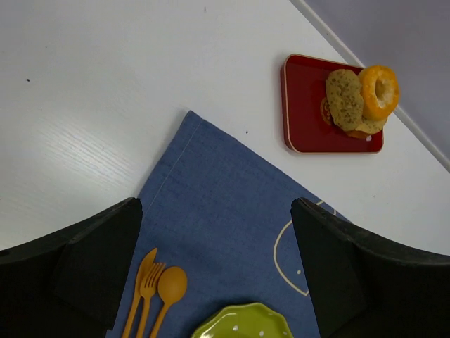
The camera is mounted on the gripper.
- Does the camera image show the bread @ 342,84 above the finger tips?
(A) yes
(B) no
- A
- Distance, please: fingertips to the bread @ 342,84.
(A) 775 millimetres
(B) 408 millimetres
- B
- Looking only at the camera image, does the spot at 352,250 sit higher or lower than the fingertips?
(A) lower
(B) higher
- A
